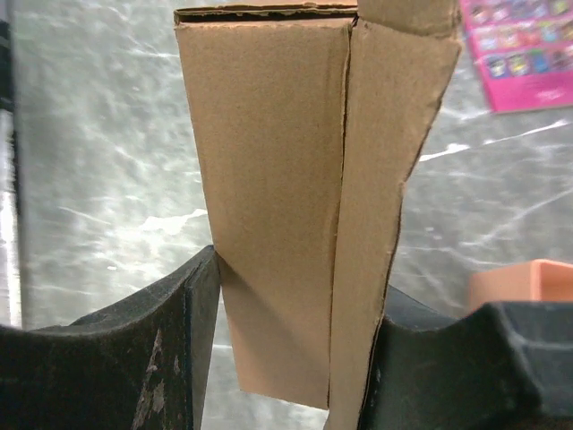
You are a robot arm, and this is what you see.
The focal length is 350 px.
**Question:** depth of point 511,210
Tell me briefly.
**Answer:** 33.7 cm or so.

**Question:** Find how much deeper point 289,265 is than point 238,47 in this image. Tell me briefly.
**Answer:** Just about 3.7 cm.

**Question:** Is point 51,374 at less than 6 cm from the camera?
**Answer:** yep

